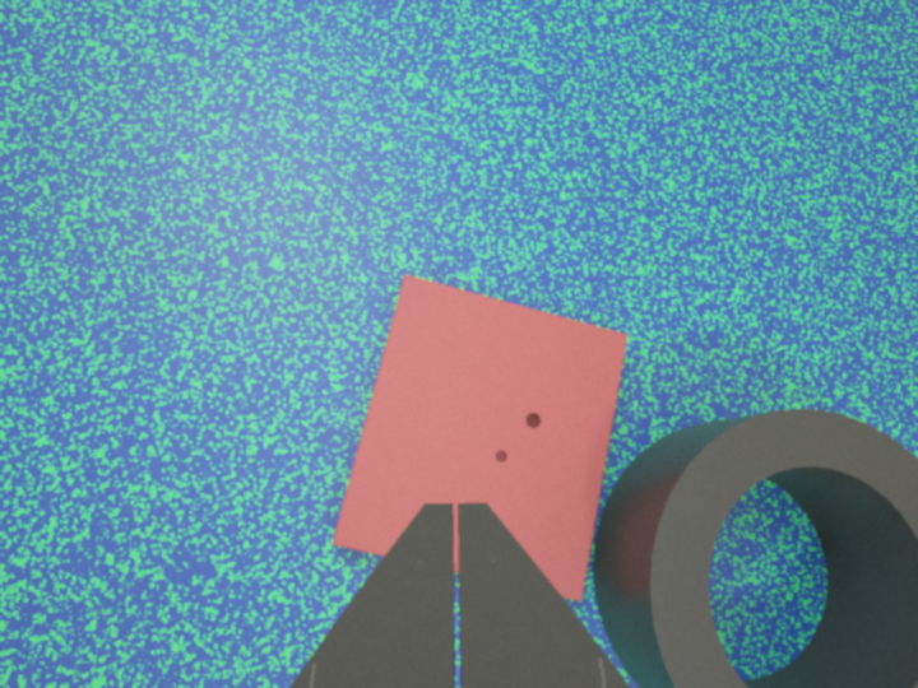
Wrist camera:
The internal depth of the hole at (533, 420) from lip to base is 0.007 m.
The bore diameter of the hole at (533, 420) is 0.006 m.
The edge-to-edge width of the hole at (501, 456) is 0.004 m.
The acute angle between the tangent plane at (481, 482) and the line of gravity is 90 degrees.
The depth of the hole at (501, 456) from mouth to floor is 0.003 m.
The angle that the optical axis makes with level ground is 75 degrees.
